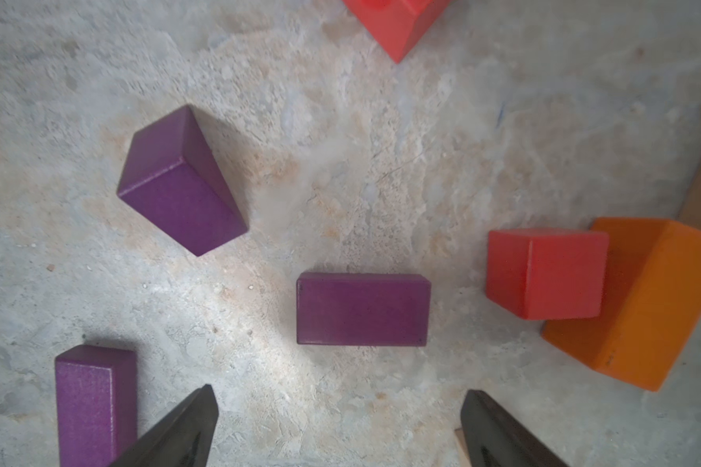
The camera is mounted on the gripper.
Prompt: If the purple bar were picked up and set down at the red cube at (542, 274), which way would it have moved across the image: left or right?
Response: right

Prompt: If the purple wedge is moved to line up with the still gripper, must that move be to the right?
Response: Yep

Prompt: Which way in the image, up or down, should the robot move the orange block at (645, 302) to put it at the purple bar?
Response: down

